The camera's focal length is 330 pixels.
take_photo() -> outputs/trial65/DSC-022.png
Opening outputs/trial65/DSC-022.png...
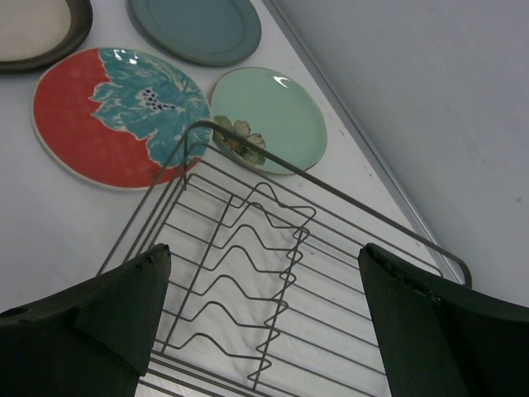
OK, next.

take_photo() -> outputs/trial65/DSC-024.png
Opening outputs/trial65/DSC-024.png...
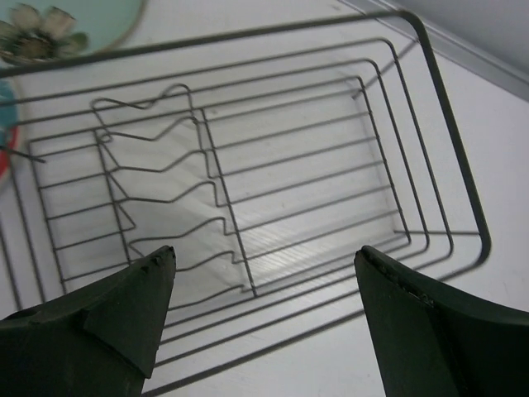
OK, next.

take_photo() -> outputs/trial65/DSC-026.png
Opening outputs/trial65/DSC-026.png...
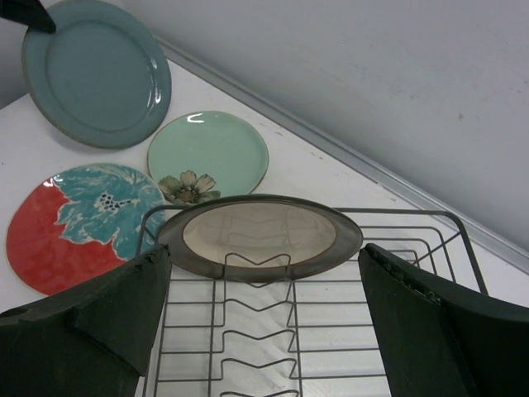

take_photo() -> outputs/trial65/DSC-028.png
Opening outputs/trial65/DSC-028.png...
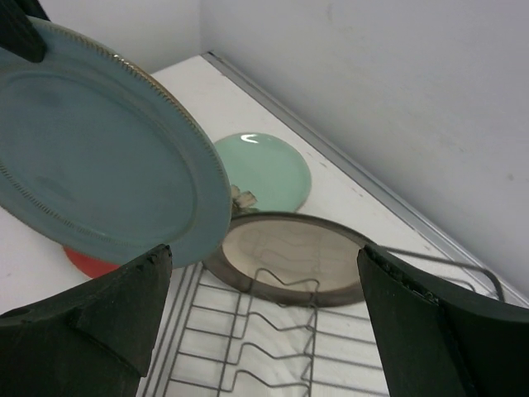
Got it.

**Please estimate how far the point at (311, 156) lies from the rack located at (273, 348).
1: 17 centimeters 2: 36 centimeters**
2: 36 centimeters

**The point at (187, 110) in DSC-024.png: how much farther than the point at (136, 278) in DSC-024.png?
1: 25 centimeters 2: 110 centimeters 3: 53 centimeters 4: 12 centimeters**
1: 25 centimeters

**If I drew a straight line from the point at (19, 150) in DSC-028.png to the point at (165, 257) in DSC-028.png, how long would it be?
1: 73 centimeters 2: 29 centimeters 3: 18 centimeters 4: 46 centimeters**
3: 18 centimeters

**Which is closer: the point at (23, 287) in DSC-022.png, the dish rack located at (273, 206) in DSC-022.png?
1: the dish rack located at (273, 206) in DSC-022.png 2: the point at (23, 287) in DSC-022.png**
2: the point at (23, 287) in DSC-022.png

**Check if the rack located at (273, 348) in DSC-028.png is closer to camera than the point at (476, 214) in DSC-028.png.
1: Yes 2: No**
1: Yes

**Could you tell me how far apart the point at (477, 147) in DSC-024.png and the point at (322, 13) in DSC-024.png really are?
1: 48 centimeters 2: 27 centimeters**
2: 27 centimeters

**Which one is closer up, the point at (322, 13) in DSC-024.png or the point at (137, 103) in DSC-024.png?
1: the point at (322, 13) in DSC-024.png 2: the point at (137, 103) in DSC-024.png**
2: the point at (137, 103) in DSC-024.png

